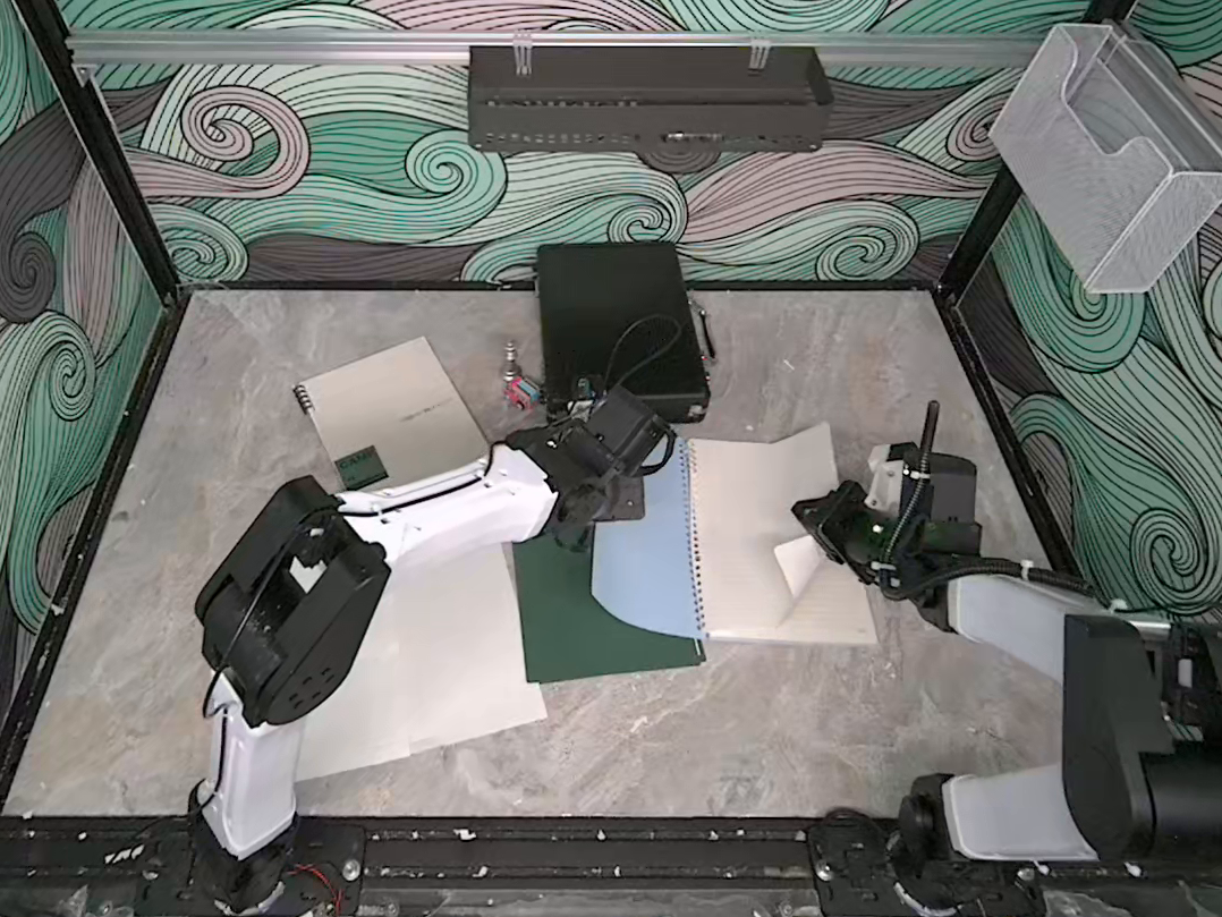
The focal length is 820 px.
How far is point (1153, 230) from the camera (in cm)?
78.6
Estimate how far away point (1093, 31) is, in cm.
91.8
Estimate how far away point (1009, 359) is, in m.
1.146
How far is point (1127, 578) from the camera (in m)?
0.928
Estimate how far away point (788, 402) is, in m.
1.098
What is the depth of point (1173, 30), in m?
0.861
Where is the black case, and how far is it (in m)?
(596, 298), 1.166 m
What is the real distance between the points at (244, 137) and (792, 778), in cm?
99.0
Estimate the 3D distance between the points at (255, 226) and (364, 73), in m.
0.301
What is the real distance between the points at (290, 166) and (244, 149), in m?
0.063
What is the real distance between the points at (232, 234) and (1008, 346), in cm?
112.4
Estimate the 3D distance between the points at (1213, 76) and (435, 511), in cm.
86.9
